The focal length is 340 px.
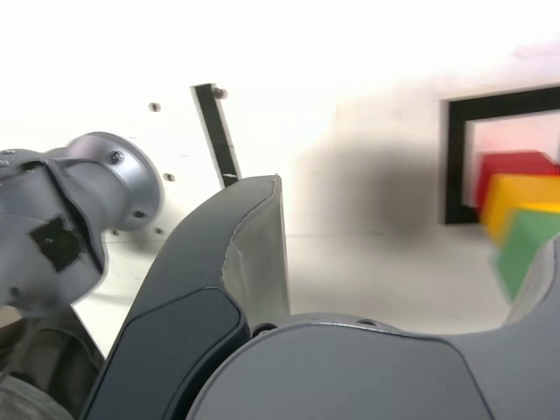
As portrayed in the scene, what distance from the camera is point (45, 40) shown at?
11.36 inches

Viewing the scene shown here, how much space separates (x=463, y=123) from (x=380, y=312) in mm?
205

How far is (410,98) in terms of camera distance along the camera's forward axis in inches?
9.78

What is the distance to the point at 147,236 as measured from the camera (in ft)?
1.232

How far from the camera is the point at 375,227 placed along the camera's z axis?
1.011 feet

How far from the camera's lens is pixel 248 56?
0.259 m

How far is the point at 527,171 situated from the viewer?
222 mm

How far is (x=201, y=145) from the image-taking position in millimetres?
305

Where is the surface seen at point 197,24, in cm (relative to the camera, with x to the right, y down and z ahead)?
(-6.0, -14.0, 25.5)

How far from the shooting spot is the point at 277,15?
0.240 meters

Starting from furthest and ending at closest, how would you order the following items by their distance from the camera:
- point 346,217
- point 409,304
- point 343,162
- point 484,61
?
point 409,304 → point 346,217 → point 343,162 → point 484,61

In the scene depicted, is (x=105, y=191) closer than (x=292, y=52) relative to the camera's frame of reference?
No

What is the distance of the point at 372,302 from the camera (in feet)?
1.158

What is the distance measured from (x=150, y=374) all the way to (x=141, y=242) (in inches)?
13.66

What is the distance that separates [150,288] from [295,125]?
0.731ft

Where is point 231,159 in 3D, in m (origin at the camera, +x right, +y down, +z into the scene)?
(-0.041, -0.045, 0.306)

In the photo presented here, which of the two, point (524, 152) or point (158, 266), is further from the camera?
point (524, 152)

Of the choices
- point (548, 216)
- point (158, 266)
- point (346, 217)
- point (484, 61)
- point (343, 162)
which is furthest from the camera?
point (346, 217)

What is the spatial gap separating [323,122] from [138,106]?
0.534ft

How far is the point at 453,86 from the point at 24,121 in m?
0.387

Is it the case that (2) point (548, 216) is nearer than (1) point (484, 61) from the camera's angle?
Yes

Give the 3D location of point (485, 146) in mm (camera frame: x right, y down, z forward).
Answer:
(155, -48, 253)

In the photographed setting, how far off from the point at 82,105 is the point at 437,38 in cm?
29.9
